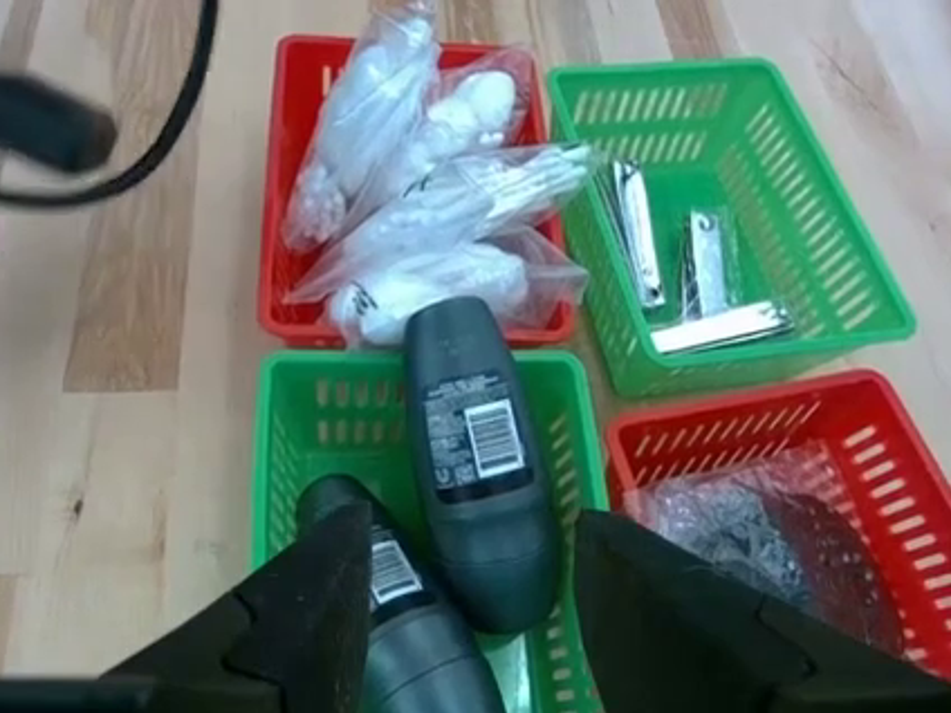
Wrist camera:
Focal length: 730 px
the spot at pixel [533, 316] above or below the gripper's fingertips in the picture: above
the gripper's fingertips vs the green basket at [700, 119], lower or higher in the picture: lower
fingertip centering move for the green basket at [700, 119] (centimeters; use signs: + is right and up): (14, 6)
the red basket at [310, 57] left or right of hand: left
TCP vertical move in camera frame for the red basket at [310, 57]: up
